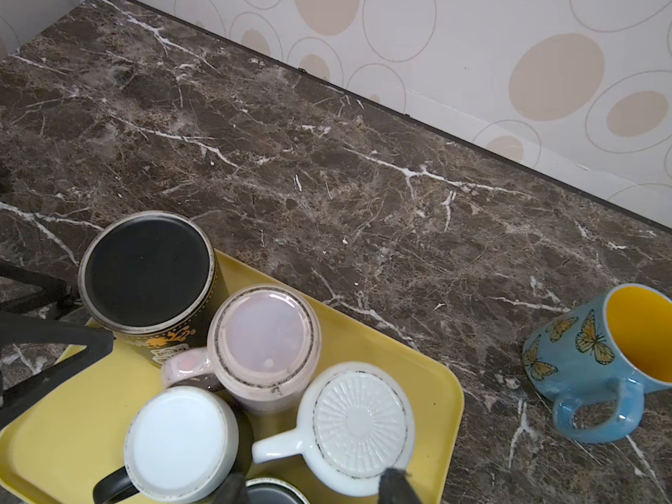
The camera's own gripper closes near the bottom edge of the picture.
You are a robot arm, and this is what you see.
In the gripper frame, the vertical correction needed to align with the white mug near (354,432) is 114mm down.
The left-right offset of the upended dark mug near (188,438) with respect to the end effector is 83mm left.
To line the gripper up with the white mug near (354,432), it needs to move 32mm right.
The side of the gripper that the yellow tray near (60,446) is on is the left.
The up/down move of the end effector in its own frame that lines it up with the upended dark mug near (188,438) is 98mm down.
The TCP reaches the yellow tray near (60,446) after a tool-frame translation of 229mm left, 167mm down and 159mm forward.
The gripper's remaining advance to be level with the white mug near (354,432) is 123mm.
